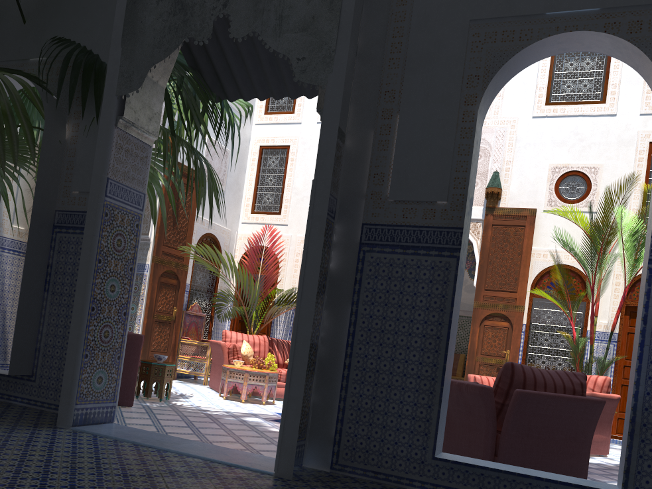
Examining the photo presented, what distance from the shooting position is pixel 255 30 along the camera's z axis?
106 inches

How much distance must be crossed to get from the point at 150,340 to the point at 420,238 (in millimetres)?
4800

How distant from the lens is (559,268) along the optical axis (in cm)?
585

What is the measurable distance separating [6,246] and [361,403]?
3.83 meters

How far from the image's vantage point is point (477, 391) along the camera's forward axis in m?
2.84

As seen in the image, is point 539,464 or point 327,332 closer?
point 327,332

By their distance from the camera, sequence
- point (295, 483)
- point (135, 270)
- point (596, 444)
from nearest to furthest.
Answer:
1. point (295, 483)
2. point (135, 270)
3. point (596, 444)

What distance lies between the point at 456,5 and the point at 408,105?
455 millimetres

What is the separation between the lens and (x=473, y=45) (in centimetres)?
260

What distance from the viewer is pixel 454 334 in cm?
230

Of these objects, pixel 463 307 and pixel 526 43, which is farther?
pixel 463 307

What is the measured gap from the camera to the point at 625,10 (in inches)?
94.6

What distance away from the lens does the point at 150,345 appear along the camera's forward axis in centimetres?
651

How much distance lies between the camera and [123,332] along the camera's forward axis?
296 centimetres

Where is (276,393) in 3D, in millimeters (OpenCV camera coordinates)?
(-530, 1603, 6103)

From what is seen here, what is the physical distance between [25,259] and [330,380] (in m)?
1.82

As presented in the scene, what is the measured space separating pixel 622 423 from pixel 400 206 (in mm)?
4975

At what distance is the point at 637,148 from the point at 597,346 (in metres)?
2.23

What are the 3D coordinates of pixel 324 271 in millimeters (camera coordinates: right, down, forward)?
(-6, 124, 2599)

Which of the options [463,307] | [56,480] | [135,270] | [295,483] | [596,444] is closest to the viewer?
[56,480]

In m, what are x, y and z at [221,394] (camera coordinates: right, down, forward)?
(-1.08, 1.54, 5.85)

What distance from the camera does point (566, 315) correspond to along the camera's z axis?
5.89m

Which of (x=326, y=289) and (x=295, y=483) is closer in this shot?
(x=295, y=483)
